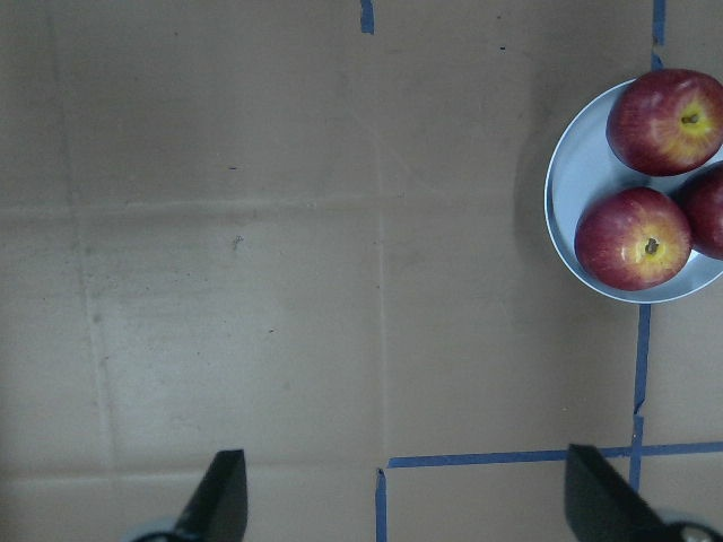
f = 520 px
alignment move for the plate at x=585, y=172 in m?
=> right by 0.169 metres; up by 0.112 metres
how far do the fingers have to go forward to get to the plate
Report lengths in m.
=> 0.289 metres
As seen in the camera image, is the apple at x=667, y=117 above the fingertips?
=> yes
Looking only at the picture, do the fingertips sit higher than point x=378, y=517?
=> yes
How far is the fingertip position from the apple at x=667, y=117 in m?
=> 0.332 metres
